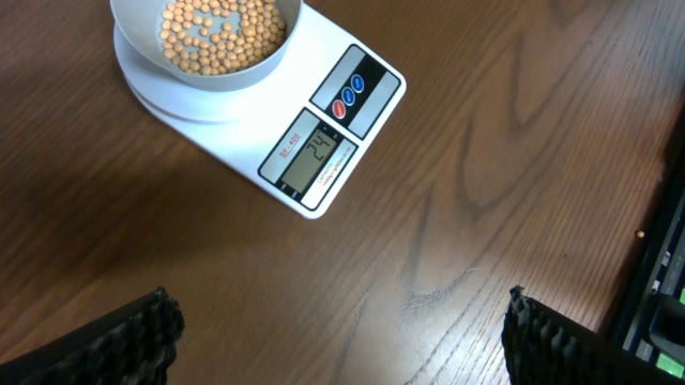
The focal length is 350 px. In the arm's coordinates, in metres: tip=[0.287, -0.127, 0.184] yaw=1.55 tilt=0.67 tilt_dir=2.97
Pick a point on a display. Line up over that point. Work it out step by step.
Display: at (315, 153)
Going straight down, the gripper lands at: (314, 283)
Offset right in the picture ≈ -0.003 m
Offset up in the picture ≈ 0.102 m
Picture right, in the arm's axes = (cos(yaw), sin(yaw)) = (cos(1.55), sin(1.55)) = (0.021, 1.000)
Picture up, in the arm's axes = (-sin(yaw), cos(yaw)) = (-1.000, 0.021)
Move = offset right × picture right + offset up × picture up = -0.003 × (0.021, 1.000) + 0.102 × (-1.000, 0.021) = (-0.102, -0.001) m
Goal = tip + move = (0.287, -0.127) + (-0.102, -0.001) = (0.185, -0.128) m
Length of the move = √((-0.102)² + (-0.001)²) = 0.102 m
Lined up before moving (within 0.02 m)? 0.102 ≥ 0.02, so no
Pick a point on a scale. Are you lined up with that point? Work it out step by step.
Scale: at (289, 128)
Going straight down, the gripper lands at: (314, 283)
Offset right in the picture ≈ -0.025 m
Offset up in the picture ≈ 0.121 m
Picture right, in the arm's axes = (cos(yaw), sin(yaw)) = (cos(1.55), sin(1.55)) = (0.021, 1.000)
Picture up, in the arm's axes = (-sin(yaw), cos(yaw)) = (-1.000, 0.021)
Move = offset right × picture right + offset up × picture up = -0.025 × (0.021, 1.000) + 0.121 × (-1.000, 0.021) = (-0.122, -0.022) m
Goal = tip + move = (0.287, -0.127) + (-0.122, -0.022) = (0.165, -0.149) m
Length of the move = √((-0.122)² + (-0.022)²) = 0.124 m
Lined up (within 0.02 m)? 0.124 ≥ 0.02, so no
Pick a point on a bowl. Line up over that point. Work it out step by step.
Bowl: at (233, 80)
Going straight down, the gripper lands at: (314, 283)
Offset right in the picture ≈ -0.060 m
Offset up in the picture ≈ 0.131 m
Picture right, in the arm's axes = (cos(yaw), sin(yaw)) = (cos(1.55), sin(1.55)) = (0.021, 1.000)
Picture up, in the arm's axes = (-sin(yaw), cos(yaw)) = (-1.000, 0.021)
Move = offset right × picture right + offset up × picture up = -0.060 × (0.021, 1.000) + 0.131 × (-1.000, 0.021) = (-0.132, -0.057) m
Goal = tip + move = (0.287, -0.127) + (-0.132, -0.057) = (0.155, -0.184) m
Length of the move = √((-0.132)² + (-0.057)²) = 0.144 m
Lined up before moving (within 0.02 m)? 0.144 ≥ 0.02, so no
